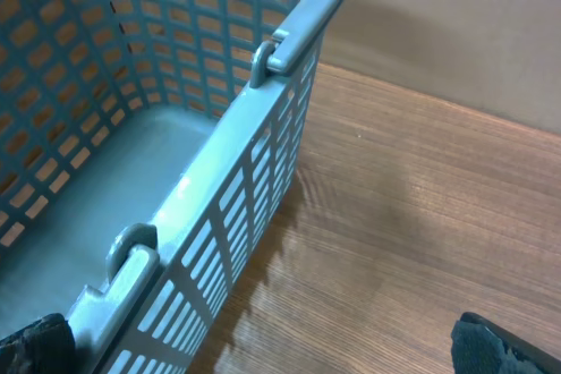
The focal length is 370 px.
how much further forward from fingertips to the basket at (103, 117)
Approximately 15 inches.
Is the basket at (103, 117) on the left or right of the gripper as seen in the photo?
left
